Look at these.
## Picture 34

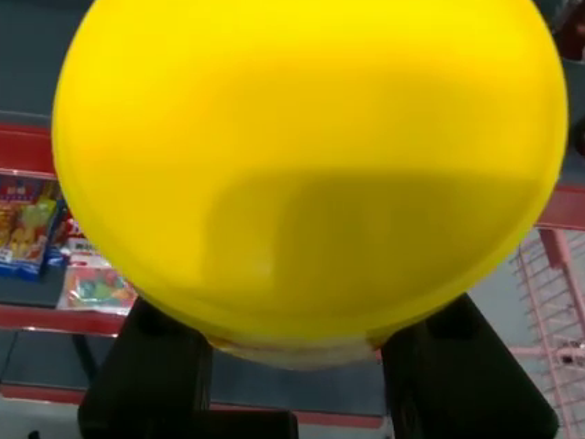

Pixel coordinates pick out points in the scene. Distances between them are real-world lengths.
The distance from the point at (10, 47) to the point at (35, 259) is 398 mm.
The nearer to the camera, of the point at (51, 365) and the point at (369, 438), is the point at (51, 365).
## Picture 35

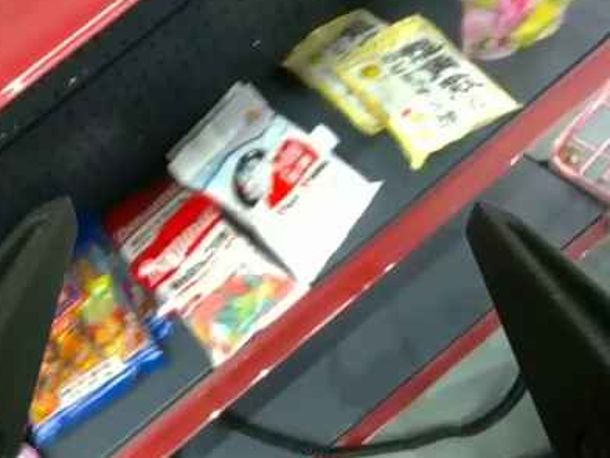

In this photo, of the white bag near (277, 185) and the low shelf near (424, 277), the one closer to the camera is the white bag.
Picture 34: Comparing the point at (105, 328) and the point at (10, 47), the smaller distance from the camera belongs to the point at (10, 47).
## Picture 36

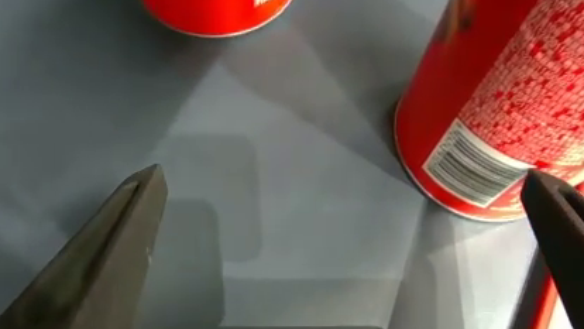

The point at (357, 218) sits 160 mm from the camera.
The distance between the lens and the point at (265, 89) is 181 mm.
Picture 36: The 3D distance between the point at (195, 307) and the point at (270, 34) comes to 109 mm.
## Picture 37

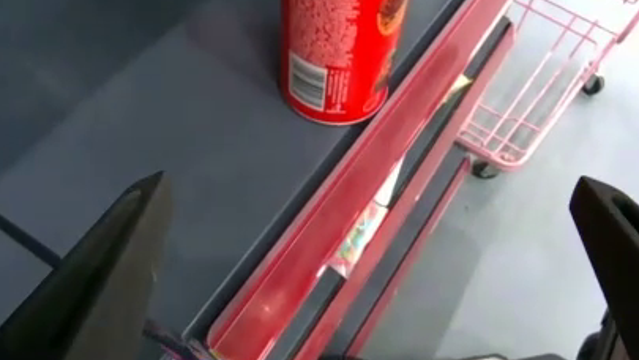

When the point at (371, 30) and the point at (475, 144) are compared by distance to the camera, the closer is the point at (371, 30).
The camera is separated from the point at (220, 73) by 329 mm.
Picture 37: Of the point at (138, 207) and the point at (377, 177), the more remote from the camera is the point at (377, 177).
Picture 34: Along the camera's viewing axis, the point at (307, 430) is 1104 mm out.
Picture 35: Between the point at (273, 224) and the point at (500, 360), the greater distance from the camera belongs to the point at (500, 360).
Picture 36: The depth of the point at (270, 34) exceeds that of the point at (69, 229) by 34 mm.
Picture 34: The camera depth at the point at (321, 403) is 1052 mm.
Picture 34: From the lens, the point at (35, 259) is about 659 mm away.
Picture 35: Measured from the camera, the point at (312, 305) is 555 mm away.
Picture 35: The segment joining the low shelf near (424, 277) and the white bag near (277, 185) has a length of 476 mm.
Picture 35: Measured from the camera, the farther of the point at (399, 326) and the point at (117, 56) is the point at (399, 326).
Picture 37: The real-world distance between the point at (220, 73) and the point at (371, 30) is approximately 109 mm.
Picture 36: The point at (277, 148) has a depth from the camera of 171 mm.
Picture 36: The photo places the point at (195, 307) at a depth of 147 mm.
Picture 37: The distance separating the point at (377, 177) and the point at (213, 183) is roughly 105 mm.
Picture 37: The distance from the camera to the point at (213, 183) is 285 mm.
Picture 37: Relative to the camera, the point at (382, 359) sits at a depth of 1151 mm.
